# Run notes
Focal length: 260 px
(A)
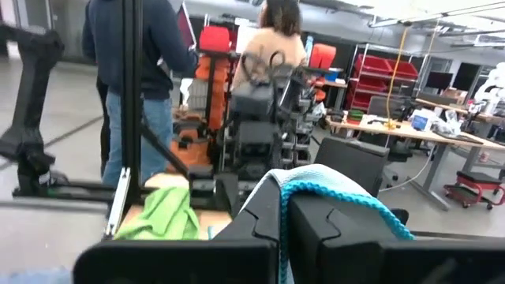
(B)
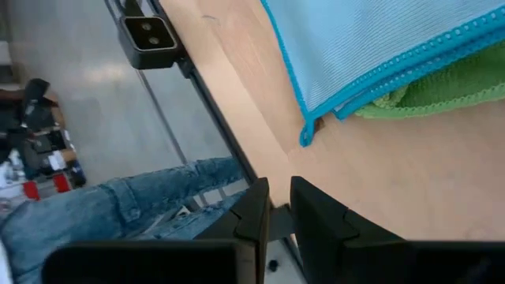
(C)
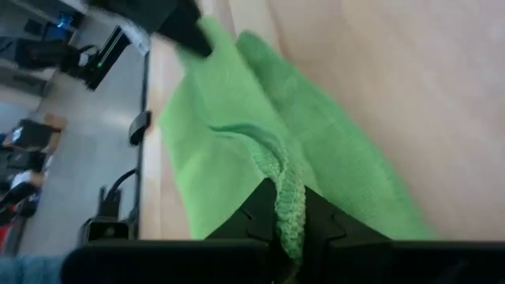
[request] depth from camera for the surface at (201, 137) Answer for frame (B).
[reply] 1.86 m
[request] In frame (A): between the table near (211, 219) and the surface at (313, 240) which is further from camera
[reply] the table near (211, 219)
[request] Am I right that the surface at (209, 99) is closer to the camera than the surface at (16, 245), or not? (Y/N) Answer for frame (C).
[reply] Y
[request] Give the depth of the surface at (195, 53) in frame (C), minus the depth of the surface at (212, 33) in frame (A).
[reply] -2.40 m
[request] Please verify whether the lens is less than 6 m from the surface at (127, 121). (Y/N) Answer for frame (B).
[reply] Y
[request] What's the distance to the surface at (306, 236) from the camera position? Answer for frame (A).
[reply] 0.07 m
